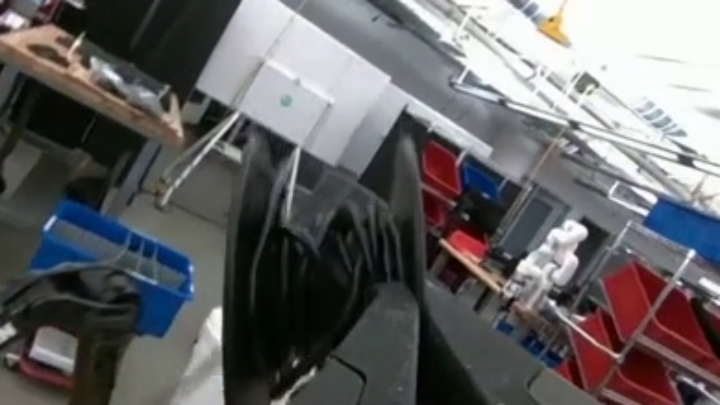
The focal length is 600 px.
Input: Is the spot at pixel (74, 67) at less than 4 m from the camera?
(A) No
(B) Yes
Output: (B)
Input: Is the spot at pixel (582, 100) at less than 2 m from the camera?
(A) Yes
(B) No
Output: (B)
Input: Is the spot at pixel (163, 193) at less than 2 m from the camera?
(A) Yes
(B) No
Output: (B)
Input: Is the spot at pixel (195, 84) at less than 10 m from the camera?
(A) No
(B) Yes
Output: (B)
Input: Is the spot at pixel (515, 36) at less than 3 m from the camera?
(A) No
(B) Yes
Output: (A)
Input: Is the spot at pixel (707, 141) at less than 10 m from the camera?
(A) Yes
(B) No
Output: (A)
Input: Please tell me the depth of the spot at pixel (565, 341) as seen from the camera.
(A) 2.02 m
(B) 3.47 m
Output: (B)
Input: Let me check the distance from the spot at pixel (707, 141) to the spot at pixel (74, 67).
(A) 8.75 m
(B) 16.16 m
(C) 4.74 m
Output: (C)
